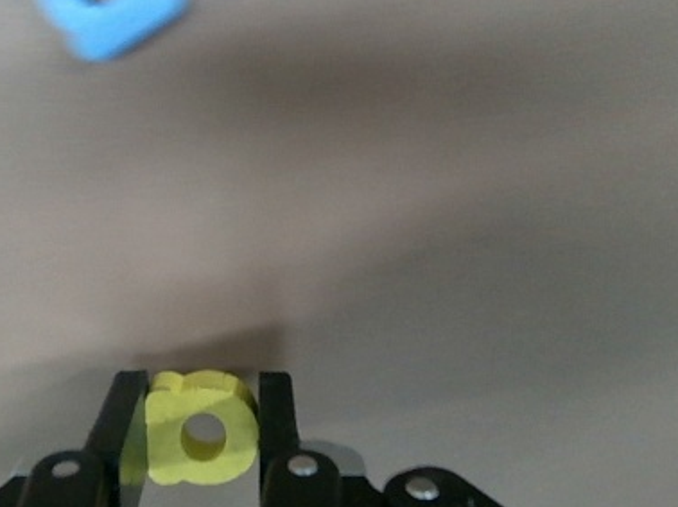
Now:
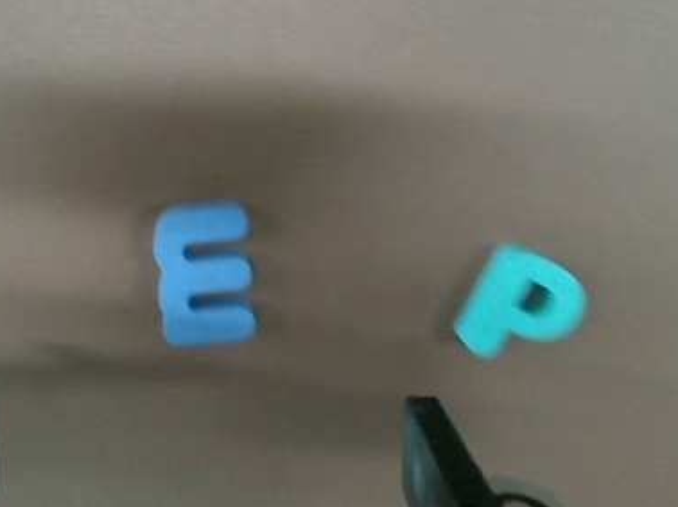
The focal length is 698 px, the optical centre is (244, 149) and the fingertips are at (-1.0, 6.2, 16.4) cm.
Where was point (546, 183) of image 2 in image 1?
out of view
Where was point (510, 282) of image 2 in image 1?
out of view
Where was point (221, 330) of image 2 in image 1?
[144, 13]
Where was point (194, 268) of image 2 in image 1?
out of view
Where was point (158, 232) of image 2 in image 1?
out of view
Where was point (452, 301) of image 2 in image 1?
out of view
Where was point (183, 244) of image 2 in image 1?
out of view
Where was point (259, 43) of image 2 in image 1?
out of view
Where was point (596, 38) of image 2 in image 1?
out of view
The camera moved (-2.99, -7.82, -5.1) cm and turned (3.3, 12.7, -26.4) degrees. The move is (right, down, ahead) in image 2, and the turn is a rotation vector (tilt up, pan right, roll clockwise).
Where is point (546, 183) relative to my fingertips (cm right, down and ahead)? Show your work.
Match in image 1: out of view, so can't triangulate
Estimated depth ≈ 18.6 cm
Right of the camera = (x - centre x) × depth / focal length = (546 - 244) × 18.6 / 698 = 8.0 cm
Down from the camera = (y - centre y) × depth / focal length = (183 - 149) × 18.6 / 698 = 0.9 cm
From the fingertips = (right, down, depth) - fingertips = (8.0, 0.9, 18.6) - (-1.0, 6.2, 16.4) = (9.0, -5.3, 2.2) cm
If I closed now, would that point be between the fingertips? no
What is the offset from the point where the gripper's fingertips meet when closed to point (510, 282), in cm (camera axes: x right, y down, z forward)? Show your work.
Match in image 1: out of view, so can't triangulate
Estimated depth ≈ 18.3 cm
Right of the camera = (x - centre x) × depth / focal length = (510 - 244) × 18.3 / 698 = 7.0 cm
Down from the camera = (y - centre y) × depth / focal length = (282 - 149) × 18.3 / 698 = 3.5 cm
From the fingertips = (right, down, depth) - fingertips = (7.0, 3.5, 18.3) - (-1.0, 6.2, 16.4) = (8.0, -2.7, 1.9) cm
If I closed now, would that point be between the fingertips? no
